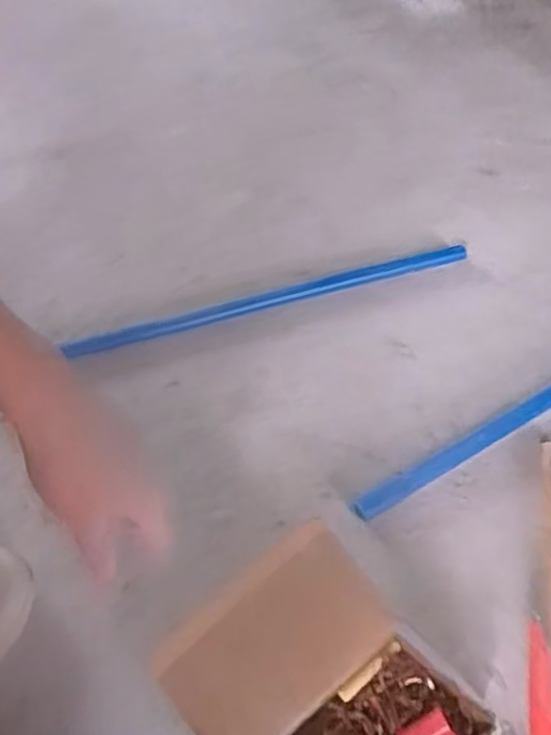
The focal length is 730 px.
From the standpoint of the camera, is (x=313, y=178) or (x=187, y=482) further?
(x=313, y=178)

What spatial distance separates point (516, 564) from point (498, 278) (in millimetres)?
356

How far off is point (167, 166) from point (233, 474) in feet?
1.574

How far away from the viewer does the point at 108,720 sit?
0.660m

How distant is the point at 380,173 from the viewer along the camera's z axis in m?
0.996

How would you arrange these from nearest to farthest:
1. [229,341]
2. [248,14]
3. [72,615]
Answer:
[72,615] → [229,341] → [248,14]

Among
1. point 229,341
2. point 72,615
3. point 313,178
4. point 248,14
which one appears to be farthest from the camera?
point 248,14

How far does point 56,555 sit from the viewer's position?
2.349 feet

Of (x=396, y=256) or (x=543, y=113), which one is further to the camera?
(x=543, y=113)

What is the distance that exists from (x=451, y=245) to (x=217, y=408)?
0.353m

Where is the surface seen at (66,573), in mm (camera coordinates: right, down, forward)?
(-200, 194, 705)

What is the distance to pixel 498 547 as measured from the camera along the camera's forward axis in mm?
712

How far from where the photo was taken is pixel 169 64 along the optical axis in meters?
1.124

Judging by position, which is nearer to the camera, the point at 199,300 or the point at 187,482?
the point at 187,482

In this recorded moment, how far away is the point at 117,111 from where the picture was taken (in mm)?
1073

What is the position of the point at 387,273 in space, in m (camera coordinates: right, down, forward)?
(0.136, -0.117, 0.897)

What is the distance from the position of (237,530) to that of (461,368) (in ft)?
1.013

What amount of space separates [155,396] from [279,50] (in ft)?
2.158

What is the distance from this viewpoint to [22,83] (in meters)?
1.104

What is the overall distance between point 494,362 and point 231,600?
41.0cm

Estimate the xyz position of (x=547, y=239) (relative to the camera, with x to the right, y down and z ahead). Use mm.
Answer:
(342, -163, 932)

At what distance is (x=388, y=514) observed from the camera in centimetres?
73.2

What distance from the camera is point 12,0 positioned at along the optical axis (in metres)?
1.241
